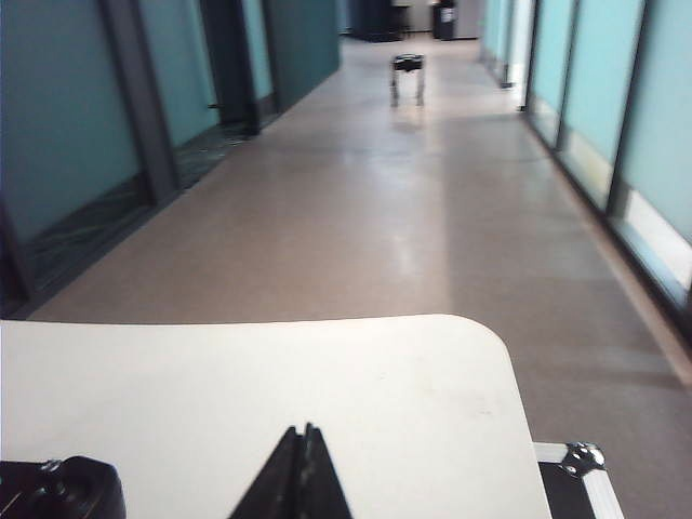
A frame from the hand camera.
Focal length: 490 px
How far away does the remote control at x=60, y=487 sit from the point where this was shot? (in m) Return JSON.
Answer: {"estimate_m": 0.232}
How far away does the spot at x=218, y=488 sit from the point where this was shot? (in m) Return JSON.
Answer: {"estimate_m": 0.279}
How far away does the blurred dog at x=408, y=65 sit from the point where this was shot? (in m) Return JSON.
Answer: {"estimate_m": 4.906}
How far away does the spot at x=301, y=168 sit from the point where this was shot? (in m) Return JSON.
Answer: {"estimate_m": 3.269}
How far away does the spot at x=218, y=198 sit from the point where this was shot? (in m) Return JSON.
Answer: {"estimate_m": 2.840}
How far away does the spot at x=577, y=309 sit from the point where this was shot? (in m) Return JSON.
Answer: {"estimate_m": 1.698}
